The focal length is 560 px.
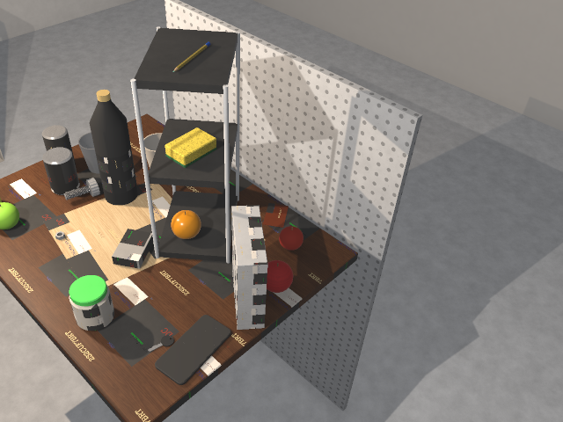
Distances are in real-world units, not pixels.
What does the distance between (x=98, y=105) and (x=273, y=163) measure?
54.6cm

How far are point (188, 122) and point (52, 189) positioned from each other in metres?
0.443

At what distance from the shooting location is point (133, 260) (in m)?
1.286

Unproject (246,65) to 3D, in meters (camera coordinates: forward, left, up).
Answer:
(1.523, 0.095, 0.398)

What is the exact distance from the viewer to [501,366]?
7.345ft

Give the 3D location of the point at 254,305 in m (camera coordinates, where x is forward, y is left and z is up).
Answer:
(1.142, 0.055, -0.194)

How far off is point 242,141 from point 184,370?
2.641ft

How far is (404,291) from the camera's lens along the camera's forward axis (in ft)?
8.201

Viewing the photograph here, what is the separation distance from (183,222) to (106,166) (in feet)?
0.838

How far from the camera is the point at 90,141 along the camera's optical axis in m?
1.554

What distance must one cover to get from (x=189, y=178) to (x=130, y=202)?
36.7 centimetres

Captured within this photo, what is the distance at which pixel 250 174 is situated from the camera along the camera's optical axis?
5.764ft

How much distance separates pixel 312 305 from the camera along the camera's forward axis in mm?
1860

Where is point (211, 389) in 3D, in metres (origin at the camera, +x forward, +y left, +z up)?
(2.086, 0.263, -0.671)

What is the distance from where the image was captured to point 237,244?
43.15 inches

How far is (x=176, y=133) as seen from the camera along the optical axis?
4.249 ft

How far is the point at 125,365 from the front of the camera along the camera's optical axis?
1.111 meters

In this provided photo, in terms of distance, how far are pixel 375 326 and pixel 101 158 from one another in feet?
4.685
